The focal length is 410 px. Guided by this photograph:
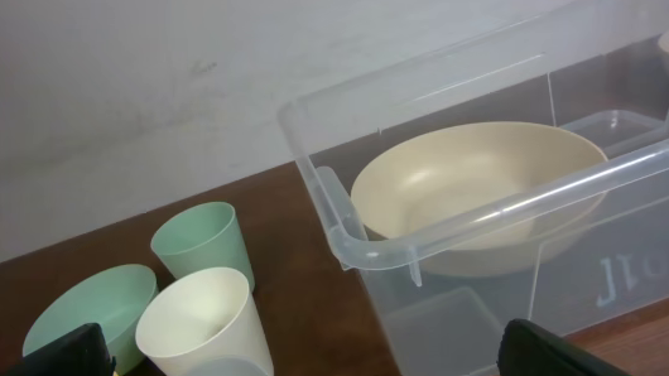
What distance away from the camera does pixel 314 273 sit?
1.276 feet

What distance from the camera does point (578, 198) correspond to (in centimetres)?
19.8

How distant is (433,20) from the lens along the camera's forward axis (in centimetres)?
59.4

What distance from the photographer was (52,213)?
58.5 centimetres

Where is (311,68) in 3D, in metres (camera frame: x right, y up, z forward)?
(-0.034, 0.168, 0.584)

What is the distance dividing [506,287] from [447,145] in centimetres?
22.5

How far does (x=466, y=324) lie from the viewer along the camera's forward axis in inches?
9.18

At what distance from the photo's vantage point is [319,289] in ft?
1.21

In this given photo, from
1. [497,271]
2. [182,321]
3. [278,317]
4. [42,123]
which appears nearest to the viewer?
[497,271]

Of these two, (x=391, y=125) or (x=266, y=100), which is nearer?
(x=391, y=125)

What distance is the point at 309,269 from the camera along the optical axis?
1.299 feet

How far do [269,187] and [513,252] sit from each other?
0.41 m

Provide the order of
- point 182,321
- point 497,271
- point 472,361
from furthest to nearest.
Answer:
point 182,321
point 472,361
point 497,271

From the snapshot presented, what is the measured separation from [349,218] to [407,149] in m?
0.23

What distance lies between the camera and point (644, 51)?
427 millimetres

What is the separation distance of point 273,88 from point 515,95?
0.31m

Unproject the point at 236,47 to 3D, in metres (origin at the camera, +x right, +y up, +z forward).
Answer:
(-0.133, 0.191, 0.553)

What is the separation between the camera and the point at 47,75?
517 mm

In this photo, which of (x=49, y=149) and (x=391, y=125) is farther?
(x=49, y=149)

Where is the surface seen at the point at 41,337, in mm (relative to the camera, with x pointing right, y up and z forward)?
(-261, -133, 342)

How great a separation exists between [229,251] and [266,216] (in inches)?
6.53

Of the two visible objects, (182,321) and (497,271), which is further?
(182,321)

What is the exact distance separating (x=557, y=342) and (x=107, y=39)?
1.953 feet
